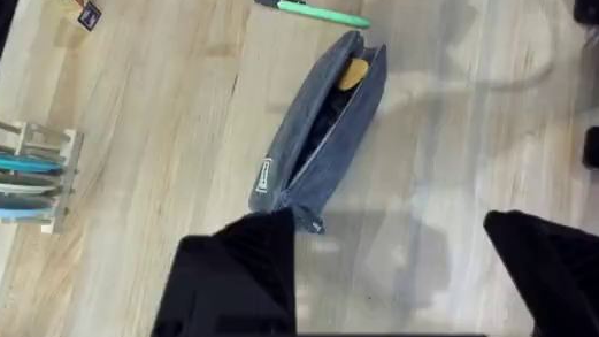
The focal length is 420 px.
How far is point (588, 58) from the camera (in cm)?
48.1
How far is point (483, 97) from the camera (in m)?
0.48
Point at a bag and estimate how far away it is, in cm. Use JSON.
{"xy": [305, 165], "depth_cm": 39.8}
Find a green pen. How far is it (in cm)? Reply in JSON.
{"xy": [284, 4], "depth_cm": 51.4}
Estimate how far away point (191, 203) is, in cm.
49.6
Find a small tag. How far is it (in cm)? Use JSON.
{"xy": [261, 189], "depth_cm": 44.6}
